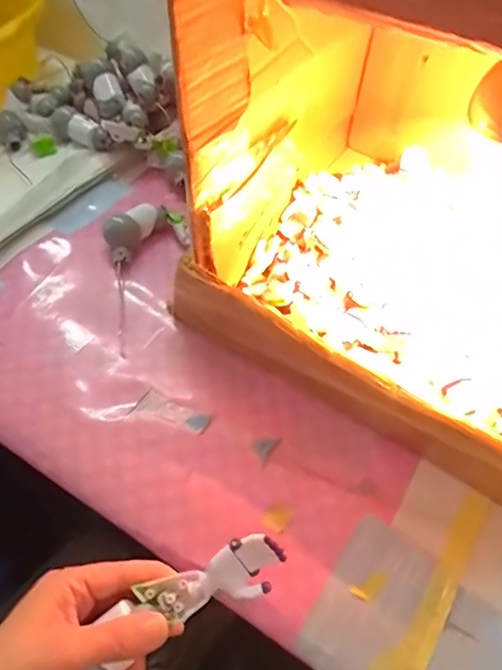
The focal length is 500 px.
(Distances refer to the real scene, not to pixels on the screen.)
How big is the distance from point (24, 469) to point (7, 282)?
268 millimetres

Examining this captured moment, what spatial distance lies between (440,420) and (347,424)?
0.293 feet

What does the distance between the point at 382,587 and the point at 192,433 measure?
177mm

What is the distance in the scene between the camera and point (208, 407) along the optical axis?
1.396 feet

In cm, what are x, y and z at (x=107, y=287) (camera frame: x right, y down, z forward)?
(-14.0, -4.6, 49.2)

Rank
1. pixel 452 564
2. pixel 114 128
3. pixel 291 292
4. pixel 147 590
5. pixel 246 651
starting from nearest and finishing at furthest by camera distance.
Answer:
1. pixel 147 590
2. pixel 452 564
3. pixel 291 292
4. pixel 114 128
5. pixel 246 651

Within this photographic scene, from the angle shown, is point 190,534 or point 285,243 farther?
point 285,243

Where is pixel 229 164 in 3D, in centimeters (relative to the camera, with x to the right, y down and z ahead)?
(-1.6, -12.6, 37.4)

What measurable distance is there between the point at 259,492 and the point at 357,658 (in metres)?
0.122

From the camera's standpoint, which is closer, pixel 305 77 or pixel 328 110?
pixel 305 77

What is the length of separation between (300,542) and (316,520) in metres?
0.020

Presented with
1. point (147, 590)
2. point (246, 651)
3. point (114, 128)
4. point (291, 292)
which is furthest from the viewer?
point (246, 651)

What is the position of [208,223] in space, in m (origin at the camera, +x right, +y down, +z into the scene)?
(-0.033, -0.086, 0.387)

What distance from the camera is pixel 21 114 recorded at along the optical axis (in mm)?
589

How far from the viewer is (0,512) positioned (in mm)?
651

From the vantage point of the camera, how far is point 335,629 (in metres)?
0.335

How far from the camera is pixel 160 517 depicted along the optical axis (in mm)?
367

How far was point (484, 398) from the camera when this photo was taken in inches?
15.62

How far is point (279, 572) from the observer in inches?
13.88

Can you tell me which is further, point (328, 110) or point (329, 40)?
point (328, 110)

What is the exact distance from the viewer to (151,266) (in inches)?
20.63

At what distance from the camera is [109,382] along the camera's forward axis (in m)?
0.428

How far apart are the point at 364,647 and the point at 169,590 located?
0.442 feet
